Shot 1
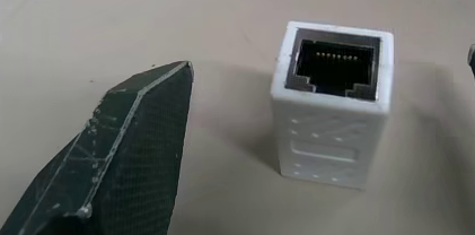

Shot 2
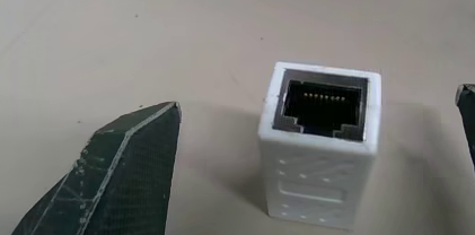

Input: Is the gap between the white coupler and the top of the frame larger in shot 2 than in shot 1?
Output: yes
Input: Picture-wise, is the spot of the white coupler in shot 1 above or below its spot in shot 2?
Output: above
